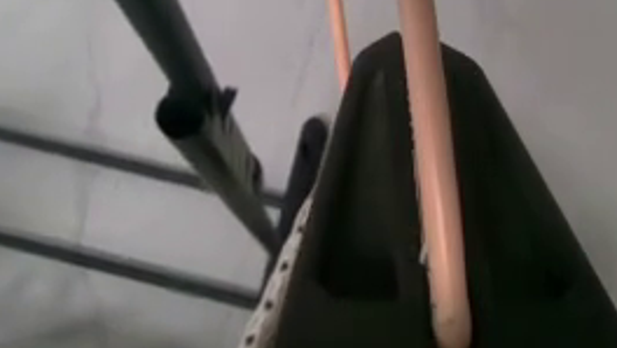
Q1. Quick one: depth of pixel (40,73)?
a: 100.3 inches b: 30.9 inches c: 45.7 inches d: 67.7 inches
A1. c

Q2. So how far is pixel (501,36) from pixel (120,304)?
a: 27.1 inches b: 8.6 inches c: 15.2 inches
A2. a

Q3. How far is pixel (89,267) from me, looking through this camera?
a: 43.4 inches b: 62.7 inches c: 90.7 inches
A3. a

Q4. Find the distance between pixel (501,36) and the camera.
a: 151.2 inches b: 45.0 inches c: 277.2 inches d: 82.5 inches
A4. b

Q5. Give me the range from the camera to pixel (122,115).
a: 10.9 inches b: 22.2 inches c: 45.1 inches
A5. c

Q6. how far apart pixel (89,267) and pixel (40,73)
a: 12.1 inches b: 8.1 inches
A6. a

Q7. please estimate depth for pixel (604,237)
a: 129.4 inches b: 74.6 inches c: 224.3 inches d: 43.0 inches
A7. d

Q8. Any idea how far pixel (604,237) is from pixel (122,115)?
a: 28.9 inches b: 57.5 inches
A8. a

